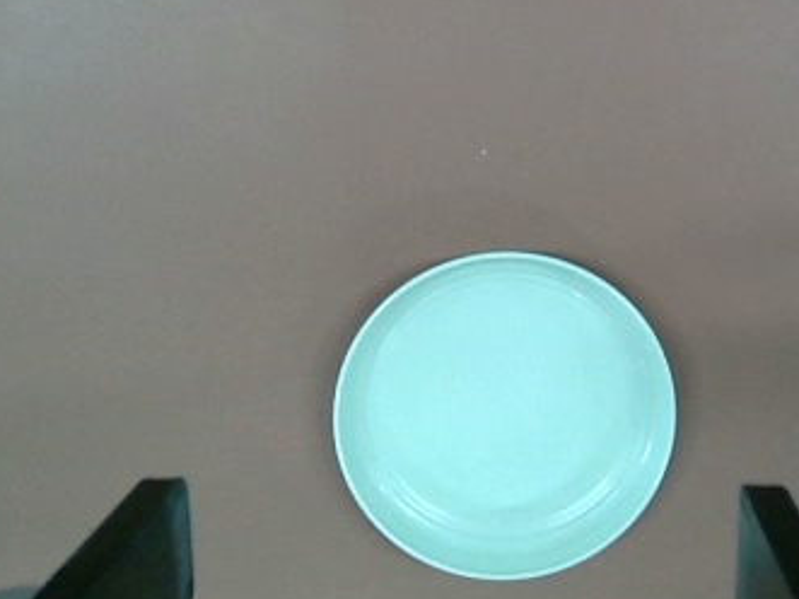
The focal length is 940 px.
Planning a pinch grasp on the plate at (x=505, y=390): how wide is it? 19.8 centimetres
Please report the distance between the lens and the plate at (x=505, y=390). 56.0 centimetres
